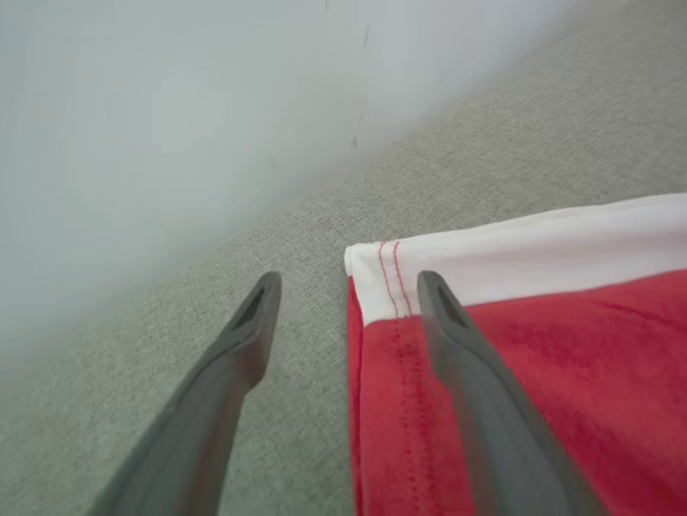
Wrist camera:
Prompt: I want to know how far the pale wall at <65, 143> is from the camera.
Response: 7.6 in

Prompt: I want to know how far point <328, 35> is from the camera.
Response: 9.8 in

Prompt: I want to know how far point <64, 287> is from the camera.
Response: 9.4 in

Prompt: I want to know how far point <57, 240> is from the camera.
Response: 8.6 in

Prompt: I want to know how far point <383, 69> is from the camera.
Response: 11.7 in

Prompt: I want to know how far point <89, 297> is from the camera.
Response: 9.9 in

